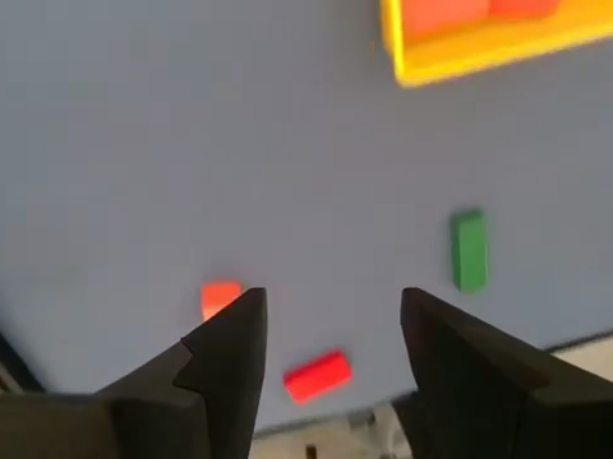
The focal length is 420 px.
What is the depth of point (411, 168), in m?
0.313
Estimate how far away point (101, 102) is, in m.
0.253
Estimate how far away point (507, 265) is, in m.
0.379
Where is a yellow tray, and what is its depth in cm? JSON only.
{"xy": [455, 52], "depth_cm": 23.4}
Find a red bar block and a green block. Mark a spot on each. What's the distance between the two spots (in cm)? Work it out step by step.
Red bar block: pixel (322, 375), depth ~ 38.7 cm
Green block: pixel (469, 244), depth ~ 34.1 cm
Gap in the image plane ~ 17.2 cm
Depth gap = 38.7 - 34.1 = 4.6 cm
Total distance = sqrt(gap in the image plane**2 + depth gap**2) = sqrt(17.2**2 + 4.6**2) = 17.8 cm
